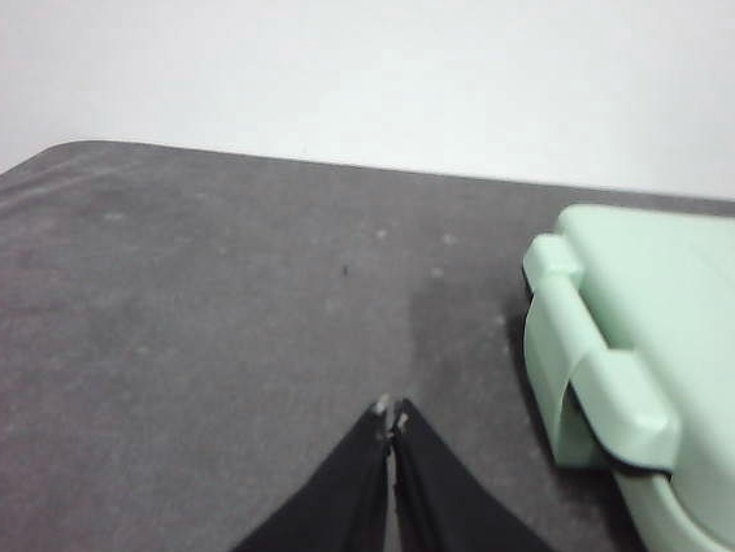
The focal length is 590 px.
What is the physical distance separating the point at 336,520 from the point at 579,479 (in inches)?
9.94

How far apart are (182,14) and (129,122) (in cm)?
14.0

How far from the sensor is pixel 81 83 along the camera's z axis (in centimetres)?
68.4

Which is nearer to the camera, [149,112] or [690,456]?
[690,456]

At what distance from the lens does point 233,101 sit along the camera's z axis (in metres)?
0.686

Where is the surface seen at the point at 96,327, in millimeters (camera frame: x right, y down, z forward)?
(-168, 32, 376)

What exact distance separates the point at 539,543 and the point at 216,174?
0.618 m

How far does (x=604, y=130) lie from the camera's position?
0.692 m

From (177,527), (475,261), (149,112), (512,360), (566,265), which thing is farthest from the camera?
(149,112)

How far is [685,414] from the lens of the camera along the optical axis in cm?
21.8

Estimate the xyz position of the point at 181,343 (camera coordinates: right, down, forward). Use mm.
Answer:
(-114, 42, 368)

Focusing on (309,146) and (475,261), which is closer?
(475,261)

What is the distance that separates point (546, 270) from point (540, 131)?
41.2 centimetres

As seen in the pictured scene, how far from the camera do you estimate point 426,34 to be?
0.647 meters

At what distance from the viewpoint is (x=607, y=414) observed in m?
0.233

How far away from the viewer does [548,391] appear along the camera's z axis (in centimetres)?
30.4

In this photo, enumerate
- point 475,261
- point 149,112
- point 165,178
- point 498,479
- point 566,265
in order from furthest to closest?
point 149,112, point 165,178, point 475,261, point 566,265, point 498,479

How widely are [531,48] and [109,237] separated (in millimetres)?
477

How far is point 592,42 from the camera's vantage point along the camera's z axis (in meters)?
0.646

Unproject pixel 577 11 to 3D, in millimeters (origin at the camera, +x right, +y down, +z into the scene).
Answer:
(226, -286, 632)

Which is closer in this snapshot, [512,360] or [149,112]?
[512,360]

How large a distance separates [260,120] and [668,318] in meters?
0.540

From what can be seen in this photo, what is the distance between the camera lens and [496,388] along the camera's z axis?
1.160ft
